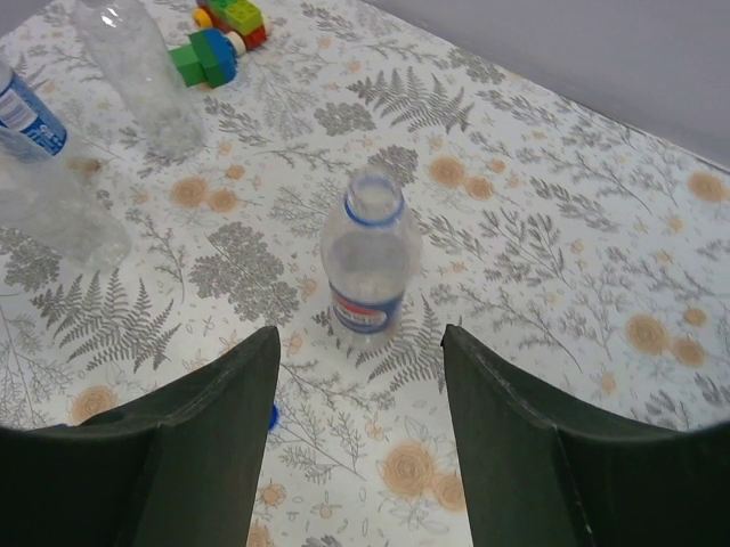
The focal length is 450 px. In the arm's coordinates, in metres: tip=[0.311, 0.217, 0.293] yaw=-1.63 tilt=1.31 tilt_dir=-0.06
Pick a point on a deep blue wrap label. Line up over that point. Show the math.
Deep blue wrap label: pixel (363, 318)
Spot straight below the gripper: (366, 430)
Offset right in the image ≈ -0.001 m
Offset up in the image ≈ 0.066 m
Image right, in the arm's axes = (cos(yaw), sin(yaw)) = (cos(-1.63), sin(-1.63)) = (-0.059, -0.998)
Image up, in the arm's axes = (-sin(yaw), cos(yaw)) = (0.998, -0.059)
Move = offset right × image right + offset up × image up = -0.001 × (-0.059, -0.998) + 0.066 × (0.998, -0.059) = (0.066, -0.003) m
Target = tip + move = (0.311, 0.217) + (0.066, -0.003) = (0.377, 0.214) m
Distance to move = √(0.066² + (-0.003)²) = 0.066 m
Lined up to begin with (within 0.02 m)? 0.066 ≥ 0.02, so no
